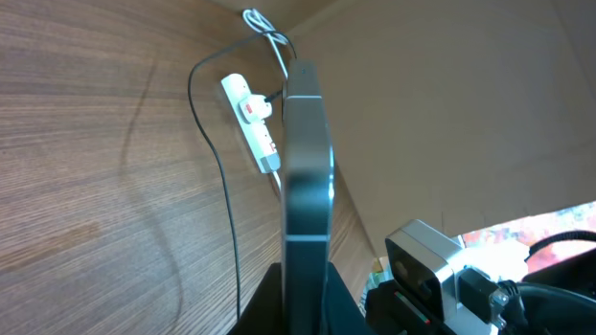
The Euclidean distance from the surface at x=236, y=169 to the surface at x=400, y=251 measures 41 centimeters.
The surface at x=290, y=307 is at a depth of 7 centimeters.
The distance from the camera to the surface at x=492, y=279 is 16 centimeters.
